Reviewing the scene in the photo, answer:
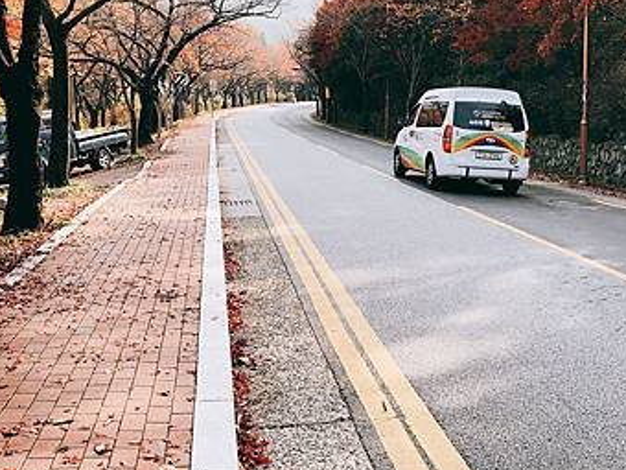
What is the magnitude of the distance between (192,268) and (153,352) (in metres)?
3.62

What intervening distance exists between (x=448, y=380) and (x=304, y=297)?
9.92 feet

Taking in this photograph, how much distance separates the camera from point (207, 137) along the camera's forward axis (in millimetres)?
48490

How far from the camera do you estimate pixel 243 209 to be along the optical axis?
16762 millimetres

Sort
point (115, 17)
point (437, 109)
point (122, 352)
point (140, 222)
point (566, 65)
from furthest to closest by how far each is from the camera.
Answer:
point (115, 17) > point (566, 65) > point (437, 109) > point (140, 222) > point (122, 352)

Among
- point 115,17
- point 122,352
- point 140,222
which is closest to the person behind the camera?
point 122,352

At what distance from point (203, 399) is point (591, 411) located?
2.40m

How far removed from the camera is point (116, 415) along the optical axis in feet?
18.3

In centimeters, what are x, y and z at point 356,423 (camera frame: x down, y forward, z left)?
(113, 555, -27)

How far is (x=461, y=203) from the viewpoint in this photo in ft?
56.0

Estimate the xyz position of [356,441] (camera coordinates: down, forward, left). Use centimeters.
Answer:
(117, 526, -25)

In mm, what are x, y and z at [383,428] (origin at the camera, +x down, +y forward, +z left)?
(1138, 5416, -424)

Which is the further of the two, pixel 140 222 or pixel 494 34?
pixel 494 34

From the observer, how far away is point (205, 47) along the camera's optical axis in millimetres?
67124

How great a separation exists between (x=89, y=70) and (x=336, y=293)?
52.6 m

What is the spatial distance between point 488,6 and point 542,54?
13.2 ft

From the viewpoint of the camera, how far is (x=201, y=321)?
7.82m

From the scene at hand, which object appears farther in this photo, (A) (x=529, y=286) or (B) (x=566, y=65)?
(B) (x=566, y=65)

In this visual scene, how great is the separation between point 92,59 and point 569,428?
111 ft

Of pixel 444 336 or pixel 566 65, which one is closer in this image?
pixel 444 336

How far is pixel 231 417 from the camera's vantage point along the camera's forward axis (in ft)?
17.8

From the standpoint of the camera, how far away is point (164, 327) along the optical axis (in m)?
7.77

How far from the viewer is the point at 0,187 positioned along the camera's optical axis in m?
26.8
